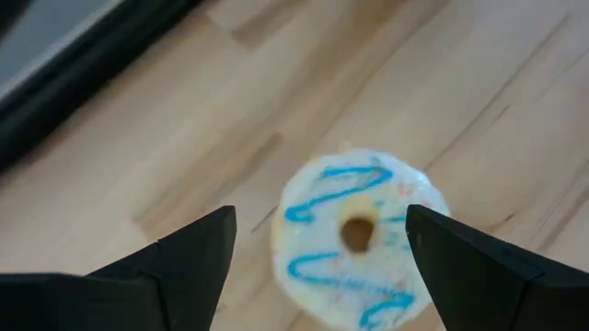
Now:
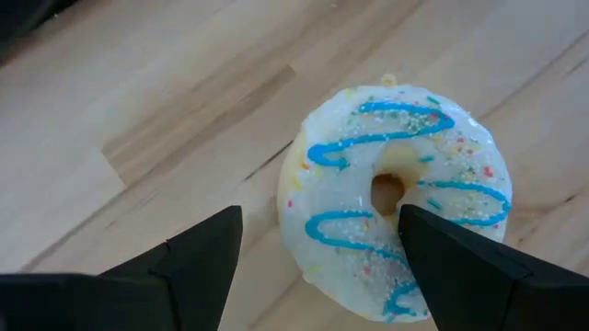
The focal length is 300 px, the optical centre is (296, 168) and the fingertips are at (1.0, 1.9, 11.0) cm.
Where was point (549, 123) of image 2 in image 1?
[486, 161]
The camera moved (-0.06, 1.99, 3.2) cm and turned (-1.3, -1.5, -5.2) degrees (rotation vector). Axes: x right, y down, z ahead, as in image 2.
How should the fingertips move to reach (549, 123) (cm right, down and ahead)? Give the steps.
Same point in image 1: (486, 161)
Lens distortion: small
Without the rotation = (486, 161) rotated by (1.3, 1.5, 5.2) degrees = (497, 172)
Disparity in x = 497 − 549 = -52 px
Pixels from centre = 497 − 296 = 201 px
Depth = (focal length × move right − pixels from centre × move ahead) ÷ disparity = (300 × (-0.06) − 201 × 3.2) ÷ (-52) = (-18 − 643.2) ÷ (-52) = -661.2 ÷ (-52) = 12.7 cm
Right of the camera ≈ 10.9 cm
Down from the camera ≈ -2.0 cm
Offset = (right, down, depth) − fingertips = (10.9, -2.0, 12.7) − (1.0, 1.9, 11.0) = (9.9, -3.9, 1.7) cm
Is that point where the fingertips would close? no
